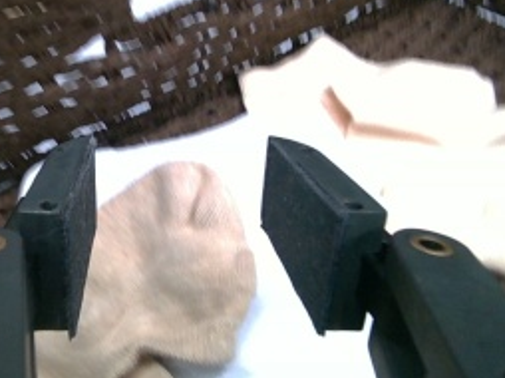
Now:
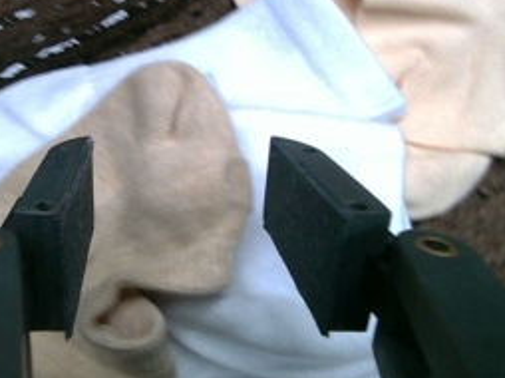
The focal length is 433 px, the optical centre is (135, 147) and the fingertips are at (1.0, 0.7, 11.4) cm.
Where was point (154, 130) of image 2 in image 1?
[175, 217]
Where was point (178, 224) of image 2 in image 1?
[192, 301]
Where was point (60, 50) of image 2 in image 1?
[90, 132]
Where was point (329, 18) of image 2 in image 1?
[325, 128]
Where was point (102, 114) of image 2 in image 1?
[130, 197]
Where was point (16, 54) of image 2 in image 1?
[54, 133]
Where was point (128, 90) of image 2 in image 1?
[154, 180]
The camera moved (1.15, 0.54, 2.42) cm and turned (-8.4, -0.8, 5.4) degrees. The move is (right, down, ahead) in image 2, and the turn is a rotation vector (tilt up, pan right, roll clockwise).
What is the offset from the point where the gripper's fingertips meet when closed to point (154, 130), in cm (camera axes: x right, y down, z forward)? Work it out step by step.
Match in image 1: (175, 217)
Lens distortion: small
Corrected for the turn = (175, 217) rotated by (8.4, 0.8, -5.4) degrees = (184, 149)
Parallax in x = 184 − 154 = 30 px
Pixels from centre = 184 − 135 = 49 px
Depth = (focal length × move right − pixels from centre × move ahead) / parallax = (433 × 1.15 − 49 × 2.42) / 30 = (497.95 − 118.58) / 30 = 379.37 / 30 = 12.6 cm
Right of the camera = (x − centre x) × depth / focal length = (154 − 135) × 12.6 / 433 = 0.6 cm
Down from the camera = (y − centre y) × depth / focal length = (130 − 147) × 12.6 / 433 = -0.5 cm
Offset = (right, down, depth) − fingertips = (0.6, -0.5, 12.6) − (1.0, 0.7, 11.4) = (-0.4, -1.2, 1.2) cm
Between the fingers? no
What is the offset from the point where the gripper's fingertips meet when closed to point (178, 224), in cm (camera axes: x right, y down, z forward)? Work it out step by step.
Match in image 1: (192, 301)
Lens distortion: small
Corrected for the turn = (192, 301) rotated by (8.4, 0.8, -5.4) degrees = (207, 227)
Parallax in x = 207 − 178 = 29 px
Pixels from centre = 207 − 135 = 72 px
Depth = (focal length × move right − pixels from centre × move ahead) / parallax = (433 × 1.15 − 72 × 2.42) / 29 = (497.95 − 174.24) / 29 = 323.71 / 29 = 11.2 cm
Right of the camera = (x − centre x) × depth / focal length = (178 − 135) × 11.2 / 433 = 1.1 cm
Down from the camera = (y − centre y) × depth / focal length = (224 − 147) × 11.2 / 433 = 2.0 cm
Offset = (right, down, depth) − fingertips = (1.1, 2.0, 11.2) − (1.0, 0.7, 11.4) = (0.1, 1.3, -0.2) cm
Between the fingers? maybe
